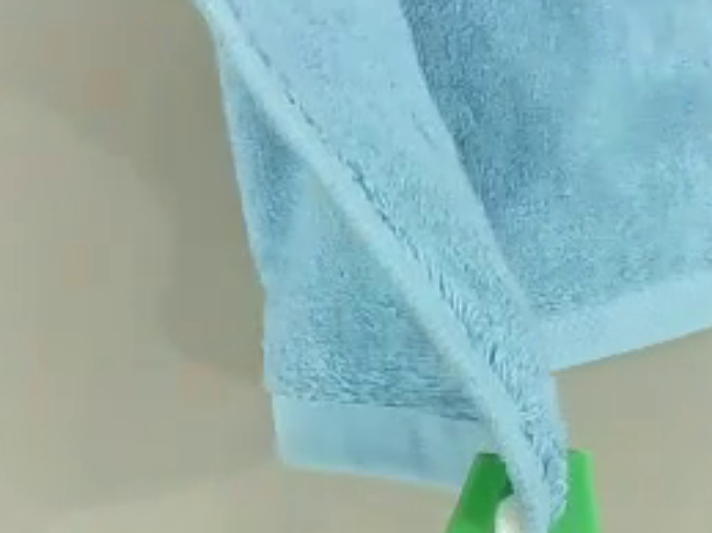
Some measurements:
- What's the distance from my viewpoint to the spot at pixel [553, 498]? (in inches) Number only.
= 5
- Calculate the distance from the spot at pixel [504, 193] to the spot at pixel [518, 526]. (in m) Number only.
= 0.16
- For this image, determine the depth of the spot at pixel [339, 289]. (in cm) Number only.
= 28
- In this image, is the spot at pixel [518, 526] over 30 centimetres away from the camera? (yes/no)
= no
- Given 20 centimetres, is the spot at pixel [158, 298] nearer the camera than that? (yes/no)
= no
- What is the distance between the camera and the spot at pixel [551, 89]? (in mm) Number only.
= 272
